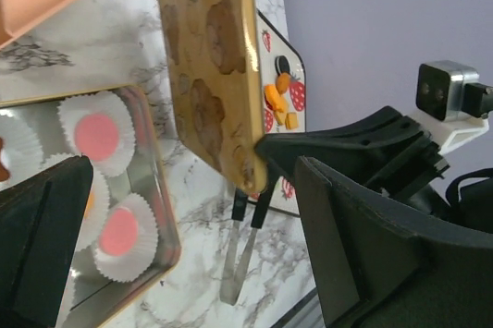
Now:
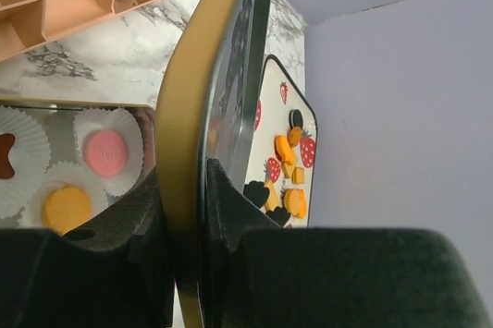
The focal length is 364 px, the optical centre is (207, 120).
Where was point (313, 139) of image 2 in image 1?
[301, 82]
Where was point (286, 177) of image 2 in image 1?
[279, 125]
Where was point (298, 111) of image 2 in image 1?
[283, 57]
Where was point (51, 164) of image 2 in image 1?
[44, 158]
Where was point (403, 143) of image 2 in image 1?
[390, 74]
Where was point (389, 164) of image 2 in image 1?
[379, 96]
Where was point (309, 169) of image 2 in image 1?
[301, 112]
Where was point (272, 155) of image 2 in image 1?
[264, 106]
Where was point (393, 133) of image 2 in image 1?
[380, 65]
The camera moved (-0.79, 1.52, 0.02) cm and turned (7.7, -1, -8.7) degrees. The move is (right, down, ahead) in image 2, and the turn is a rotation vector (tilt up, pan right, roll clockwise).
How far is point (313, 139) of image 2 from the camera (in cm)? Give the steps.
In image 1: (301, 82)
Lens distortion: small
With the camera's turn undone = (301, 82) rotated by (-7.7, 1, 8.7) degrees = (309, 146)
Shift in y = 146 - 139 = 7 px, too small to triangulate
Depth by eye ≈ 80.3 cm
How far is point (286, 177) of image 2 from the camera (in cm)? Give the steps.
In image 1: (279, 125)
Lens distortion: small
With the camera's turn undone = (279, 125) rotated by (-7.7, 1, 8.7) degrees = (281, 186)
Shift in y = 186 - 177 = 9 px, too small to triangulate
Depth by eye ≈ 68.8 cm
